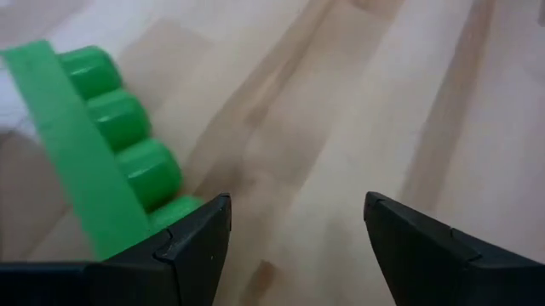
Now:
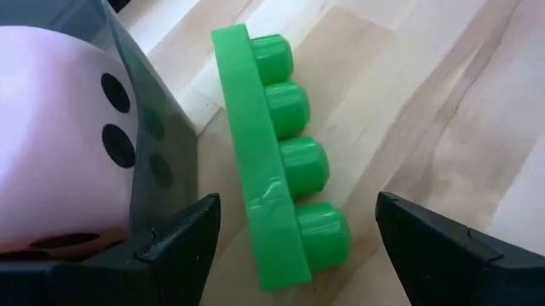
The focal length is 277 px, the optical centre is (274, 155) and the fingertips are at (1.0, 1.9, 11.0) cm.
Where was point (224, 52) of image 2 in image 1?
[25, 71]
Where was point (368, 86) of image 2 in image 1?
[187, 96]
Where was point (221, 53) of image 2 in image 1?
[21, 72]
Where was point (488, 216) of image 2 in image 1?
[286, 208]
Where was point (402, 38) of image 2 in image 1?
[221, 50]
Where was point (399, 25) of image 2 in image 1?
[220, 37]
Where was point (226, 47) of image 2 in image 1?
[27, 65]
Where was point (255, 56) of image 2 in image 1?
[67, 72]
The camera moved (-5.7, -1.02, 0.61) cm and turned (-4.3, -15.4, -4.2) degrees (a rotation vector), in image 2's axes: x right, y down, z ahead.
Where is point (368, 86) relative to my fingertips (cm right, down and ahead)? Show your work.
Same point in image 1: (187, 96)
Lens distortion: small
Corrected for the turn = (187, 96) rotated by (4.3, 15.4, 4.2) degrees = (268, 73)
Disparity in x = 268 - 368 = -100 px
Pixels from centre = 268 - 274 = -6 px
Depth = (focal length * move right - pixels from centre * move ahead) / disparity = (277 * (-5.7) - (-6) * 0.61) / (-100) = (-1578.9 - (-3.66)) / (-100) = -1575.24 / (-100) = 15.8 cm
Right of the camera = (x - centre x) * depth / focal length = (368 - 274) * 15.8 / 277 = 5.4 cm
Down from the camera = (y - centre y) * depth / focal length = (86 - 155) * 15.8 / 277 = -3.9 cm
From the fingertips = (right, down, depth) - fingertips = (5.4, -3.9, 15.8) - (1.0, 1.9, 11.0) = (4.4, -5.8, 4.8) cm
Would closing now pinch that exact spot? no
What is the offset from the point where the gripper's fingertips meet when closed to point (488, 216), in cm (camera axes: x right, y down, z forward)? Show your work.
Same point in image 1: (286, 208)
Lens distortion: small
Corrected for the turn = (286, 208) rotated by (4.3, 15.4, 4.2) degrees = (359, 192)
Disparity in x = 359 - 488 = -129 px
Pixels from centre = 359 - 274 = 85 px
Depth = (focal length * move right - pixels from centre * move ahead) / disparity = (277 * (-5.7) - 85 * 0.61) / (-129) = (-1578.9 - 51.85) / (-129) = -1630.75 / (-129) = 12.6 cm
Right of the camera ~ 9.9 cm
Down from the camera ~ 2.8 cm
From the fingertips = (right, down, depth) - fingertips = (9.9, 2.8, 12.6) - (1.0, 1.9, 11.0) = (8.9, 0.9, 1.6) cm
Would closing now pinch that exact spot? no
